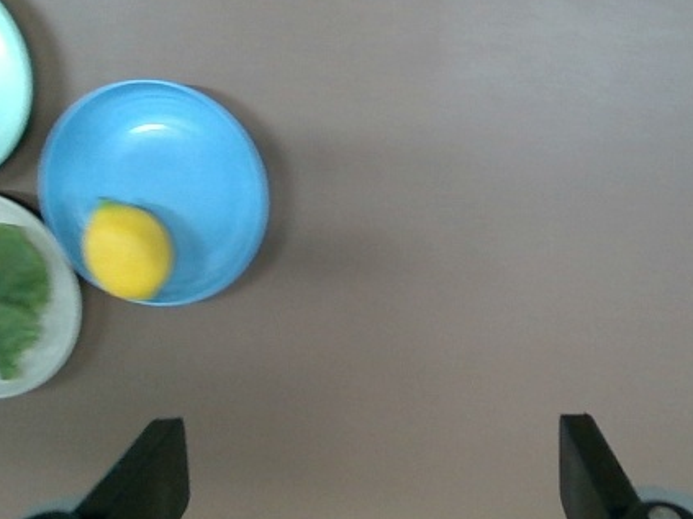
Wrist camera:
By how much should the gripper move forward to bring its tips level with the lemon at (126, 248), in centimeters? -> 35.0 centimeters
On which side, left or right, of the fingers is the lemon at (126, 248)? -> Left
